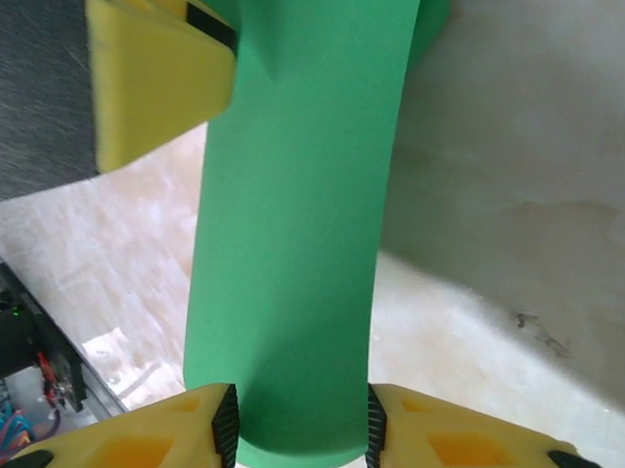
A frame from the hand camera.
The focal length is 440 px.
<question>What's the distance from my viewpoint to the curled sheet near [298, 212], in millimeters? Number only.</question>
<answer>98</answer>
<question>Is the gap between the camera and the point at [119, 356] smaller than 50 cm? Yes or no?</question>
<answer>Yes</answer>
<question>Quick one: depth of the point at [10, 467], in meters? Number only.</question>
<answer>0.059</answer>
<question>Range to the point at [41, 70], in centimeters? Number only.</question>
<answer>7.9</answer>
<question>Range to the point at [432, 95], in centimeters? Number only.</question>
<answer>9.9</answer>
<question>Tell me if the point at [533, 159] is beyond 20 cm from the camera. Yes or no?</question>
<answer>No</answer>
